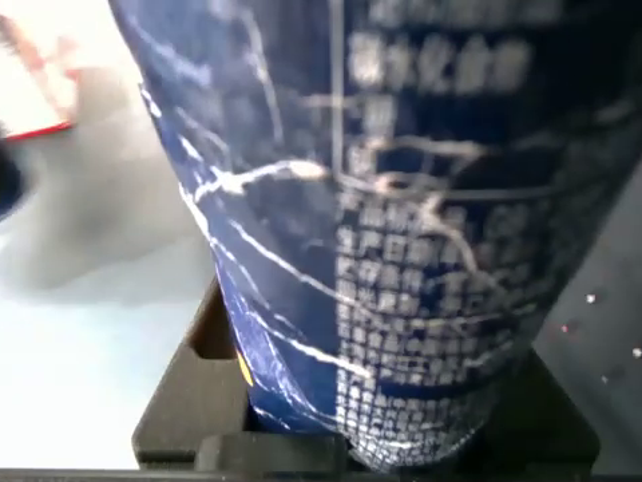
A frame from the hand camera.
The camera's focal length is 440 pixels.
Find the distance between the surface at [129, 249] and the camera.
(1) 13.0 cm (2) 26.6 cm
(2) 26.6 cm
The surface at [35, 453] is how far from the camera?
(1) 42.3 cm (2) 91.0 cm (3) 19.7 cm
(3) 19.7 cm
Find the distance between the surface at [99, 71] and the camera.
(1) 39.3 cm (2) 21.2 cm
(1) 39.3 cm
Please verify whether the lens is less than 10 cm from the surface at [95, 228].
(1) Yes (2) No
(2) No
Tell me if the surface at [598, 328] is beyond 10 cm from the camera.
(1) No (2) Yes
(2) Yes
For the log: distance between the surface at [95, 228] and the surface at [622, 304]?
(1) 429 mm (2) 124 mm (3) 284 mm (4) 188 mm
(3) 284 mm
